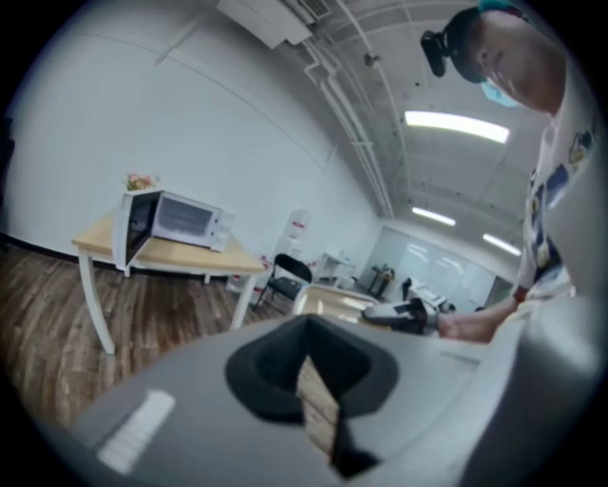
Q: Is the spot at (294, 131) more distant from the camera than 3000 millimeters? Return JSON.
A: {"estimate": false}
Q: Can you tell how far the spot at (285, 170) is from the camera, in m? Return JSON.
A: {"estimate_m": 1.868}
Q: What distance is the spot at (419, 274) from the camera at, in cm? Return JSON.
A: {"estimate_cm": 390.7}
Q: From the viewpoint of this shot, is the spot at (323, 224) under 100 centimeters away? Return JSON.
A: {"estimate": false}
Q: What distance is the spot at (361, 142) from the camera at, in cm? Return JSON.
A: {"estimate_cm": 199.4}
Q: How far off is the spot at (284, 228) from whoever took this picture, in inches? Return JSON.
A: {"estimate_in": 86.8}
